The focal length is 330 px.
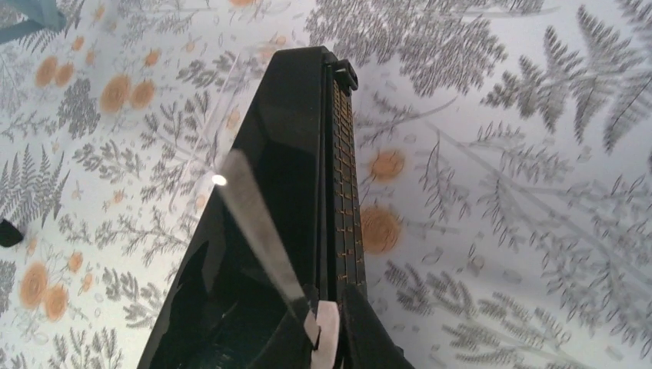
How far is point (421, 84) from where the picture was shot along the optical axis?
20.3 centimetres

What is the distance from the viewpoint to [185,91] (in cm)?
28.6

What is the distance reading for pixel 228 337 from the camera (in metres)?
0.106

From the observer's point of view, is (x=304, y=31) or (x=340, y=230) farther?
(x=304, y=31)

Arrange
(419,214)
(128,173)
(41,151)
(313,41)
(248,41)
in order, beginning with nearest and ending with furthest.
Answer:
1. (419,214)
2. (313,41)
3. (248,41)
4. (128,173)
5. (41,151)

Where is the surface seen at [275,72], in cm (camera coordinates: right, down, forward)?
(-2.3, -5.2, 14.9)

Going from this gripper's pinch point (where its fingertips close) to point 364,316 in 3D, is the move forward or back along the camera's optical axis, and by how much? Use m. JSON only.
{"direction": "back", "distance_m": 0.023}

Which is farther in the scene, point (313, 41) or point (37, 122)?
point (37, 122)

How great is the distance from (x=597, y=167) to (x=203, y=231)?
0.184 m

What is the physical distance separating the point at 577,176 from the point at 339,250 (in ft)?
0.432

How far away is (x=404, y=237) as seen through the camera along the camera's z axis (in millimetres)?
186

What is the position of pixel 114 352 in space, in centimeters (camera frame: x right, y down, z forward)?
(-16.3, 12.6, 24.9)

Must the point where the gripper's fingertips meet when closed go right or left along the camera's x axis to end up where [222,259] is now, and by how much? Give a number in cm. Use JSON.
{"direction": "left", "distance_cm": 3.9}

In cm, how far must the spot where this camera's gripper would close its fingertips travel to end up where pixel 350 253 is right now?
2.4

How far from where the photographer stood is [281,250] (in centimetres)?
11.1

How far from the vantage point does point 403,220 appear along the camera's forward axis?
0.188m

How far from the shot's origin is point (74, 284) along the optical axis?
284 mm

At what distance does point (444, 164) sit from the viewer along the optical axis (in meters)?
0.187

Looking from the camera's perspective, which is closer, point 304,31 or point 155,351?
point 155,351

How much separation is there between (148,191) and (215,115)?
0.086 meters

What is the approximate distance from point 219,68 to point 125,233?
0.159 m

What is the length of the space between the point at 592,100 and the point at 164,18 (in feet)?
1.170

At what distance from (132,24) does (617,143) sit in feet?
1.370

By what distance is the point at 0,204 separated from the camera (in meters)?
0.361

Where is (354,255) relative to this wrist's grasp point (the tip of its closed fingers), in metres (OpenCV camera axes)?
(0.008, -0.010, 0.023)

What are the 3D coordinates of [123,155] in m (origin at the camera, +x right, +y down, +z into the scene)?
(-0.186, -0.029, 0.299)

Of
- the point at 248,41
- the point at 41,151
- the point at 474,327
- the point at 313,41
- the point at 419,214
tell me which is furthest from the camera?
the point at 41,151
